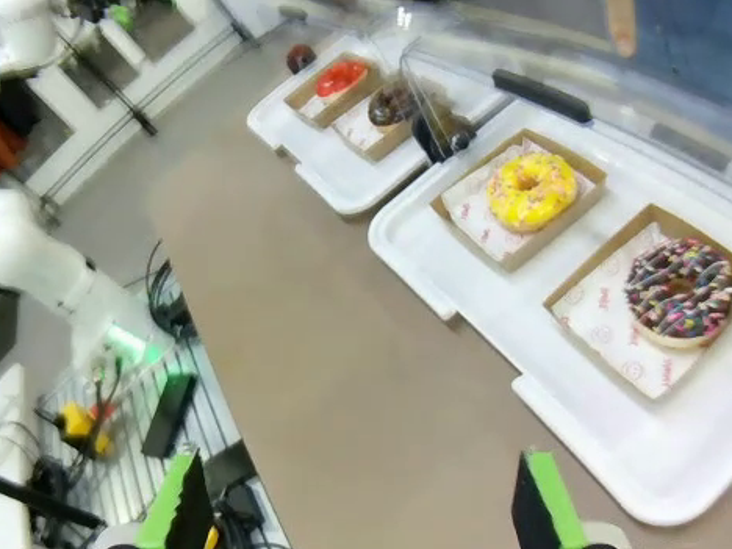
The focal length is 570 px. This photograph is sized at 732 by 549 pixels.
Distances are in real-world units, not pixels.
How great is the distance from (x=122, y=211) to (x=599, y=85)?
3.210m

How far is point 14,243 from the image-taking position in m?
0.774

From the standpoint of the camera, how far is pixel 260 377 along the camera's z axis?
620mm

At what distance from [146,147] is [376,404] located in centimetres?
360.5

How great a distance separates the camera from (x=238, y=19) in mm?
3808

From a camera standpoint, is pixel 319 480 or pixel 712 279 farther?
pixel 319 480

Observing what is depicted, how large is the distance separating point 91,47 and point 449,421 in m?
4.052

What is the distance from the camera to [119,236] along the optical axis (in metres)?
2.950

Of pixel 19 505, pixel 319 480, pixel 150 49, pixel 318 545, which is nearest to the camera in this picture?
pixel 318 545

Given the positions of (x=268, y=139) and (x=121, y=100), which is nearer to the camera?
(x=268, y=139)

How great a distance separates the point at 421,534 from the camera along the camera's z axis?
1.394 ft

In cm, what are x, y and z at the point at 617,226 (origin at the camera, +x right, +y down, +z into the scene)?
(24.0, -4.8, 50.6)

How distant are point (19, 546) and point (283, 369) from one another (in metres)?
0.595

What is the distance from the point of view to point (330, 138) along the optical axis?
841 mm

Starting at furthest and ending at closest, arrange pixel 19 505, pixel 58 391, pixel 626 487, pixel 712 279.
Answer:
pixel 58 391
pixel 19 505
pixel 712 279
pixel 626 487

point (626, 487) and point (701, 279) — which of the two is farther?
point (701, 279)

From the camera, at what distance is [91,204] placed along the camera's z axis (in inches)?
138.99

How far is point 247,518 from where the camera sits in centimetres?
66.9

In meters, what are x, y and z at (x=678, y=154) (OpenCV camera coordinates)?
(0.186, -0.073, 0.299)

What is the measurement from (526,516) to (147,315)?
98.7 centimetres

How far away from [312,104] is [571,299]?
598mm

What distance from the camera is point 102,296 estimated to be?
93.0 centimetres

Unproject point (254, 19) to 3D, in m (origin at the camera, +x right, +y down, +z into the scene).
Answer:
(-0.803, -1.897, 3.866)
